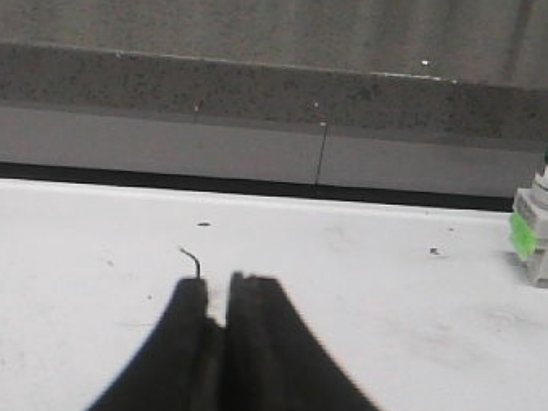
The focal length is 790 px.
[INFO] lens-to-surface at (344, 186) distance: 21.9 inches
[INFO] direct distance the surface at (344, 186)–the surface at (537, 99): 5.4 inches
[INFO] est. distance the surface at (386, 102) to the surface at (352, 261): 4.3 inches
